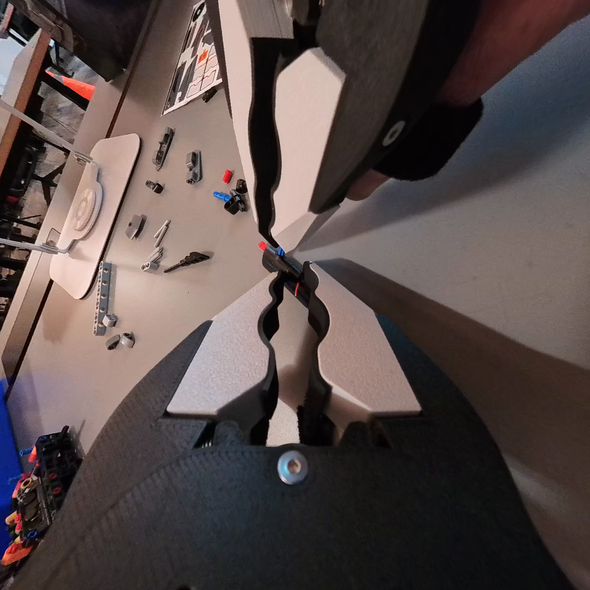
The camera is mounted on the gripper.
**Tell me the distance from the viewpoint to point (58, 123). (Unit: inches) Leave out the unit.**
133.0

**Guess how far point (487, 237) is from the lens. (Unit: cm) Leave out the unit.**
10.9

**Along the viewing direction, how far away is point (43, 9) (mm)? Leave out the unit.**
329

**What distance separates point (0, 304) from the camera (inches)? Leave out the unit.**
132.4

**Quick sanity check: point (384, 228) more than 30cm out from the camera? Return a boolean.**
false

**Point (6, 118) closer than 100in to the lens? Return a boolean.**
true

